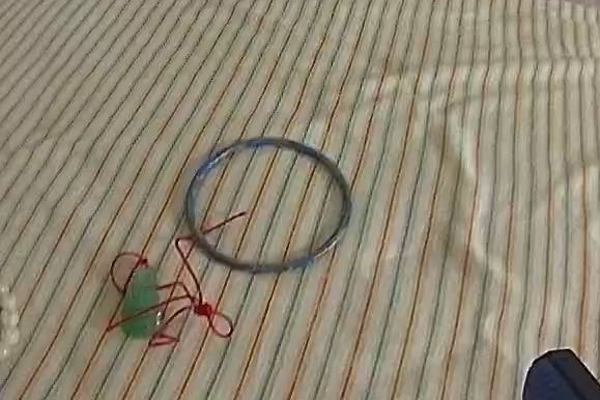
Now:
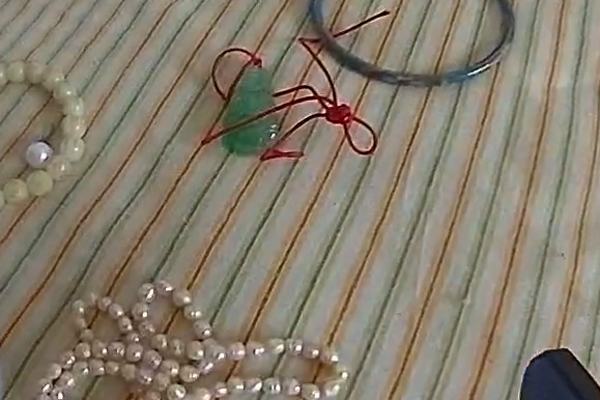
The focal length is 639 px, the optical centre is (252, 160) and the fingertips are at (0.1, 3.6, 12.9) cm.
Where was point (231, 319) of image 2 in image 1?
out of view
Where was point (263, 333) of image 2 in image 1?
out of view
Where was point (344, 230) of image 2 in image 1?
[213, 394]
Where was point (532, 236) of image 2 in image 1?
[356, 388]
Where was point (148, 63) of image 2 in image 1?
[62, 261]
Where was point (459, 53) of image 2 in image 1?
[304, 240]
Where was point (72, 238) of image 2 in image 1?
out of view
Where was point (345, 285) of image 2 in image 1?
out of view
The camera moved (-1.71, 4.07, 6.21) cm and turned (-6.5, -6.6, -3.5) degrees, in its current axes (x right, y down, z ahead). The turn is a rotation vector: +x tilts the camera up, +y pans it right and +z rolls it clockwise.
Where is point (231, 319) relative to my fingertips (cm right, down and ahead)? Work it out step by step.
Same point in image 1: out of view, so can't triangulate
Depth by eye ≈ 15.4 cm
Right of the camera = (x − centre x) × depth / focal length = (231 − 252) × 15.4 / 639 = -0.5 cm
Down from the camera = (y − centre y) × depth / focal length = (319 − 160) × 15.4 / 639 = 3.8 cm
Offset = (right, down, depth) − fingertips = (-0.5, 3.8, 15.4) − (0.1, 3.6, 12.9) = (-0.6, 0.2, 2.5) cm
Between the fingers? no
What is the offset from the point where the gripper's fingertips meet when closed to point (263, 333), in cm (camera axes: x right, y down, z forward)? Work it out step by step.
Same point in image 1: out of view, so can't triangulate
Depth by eye ≈ 15.1 cm
Right of the camera = (x − centre x) × depth / focal length = (263 − 252) × 15.1 / 639 = 0.3 cm
Down from the camera = (y − centre y) × depth / focal length = (333 − 160) × 15.1 / 639 = 4.1 cm
Offset = (right, down, depth) − fingertips = (0.3, 4.1, 15.1) − (0.1, 3.6, 12.9) = (0.2, 0.5, 2.2) cm
Between the fingers? no
